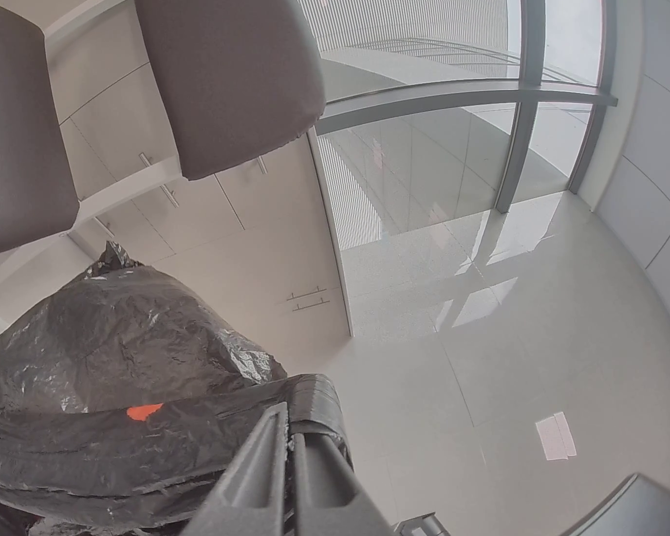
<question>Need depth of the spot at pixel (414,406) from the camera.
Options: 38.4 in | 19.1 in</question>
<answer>38.4 in</answer>
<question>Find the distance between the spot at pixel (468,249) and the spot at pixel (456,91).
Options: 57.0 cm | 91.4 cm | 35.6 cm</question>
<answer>91.4 cm</answer>
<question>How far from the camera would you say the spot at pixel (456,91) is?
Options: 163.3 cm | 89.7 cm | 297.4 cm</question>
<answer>89.7 cm</answer>
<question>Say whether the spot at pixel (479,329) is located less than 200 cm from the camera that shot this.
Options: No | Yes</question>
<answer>Yes</answer>
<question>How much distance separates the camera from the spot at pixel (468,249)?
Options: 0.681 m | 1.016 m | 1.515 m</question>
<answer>1.515 m</answer>
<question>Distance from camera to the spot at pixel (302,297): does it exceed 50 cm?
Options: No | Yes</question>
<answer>Yes</answer>
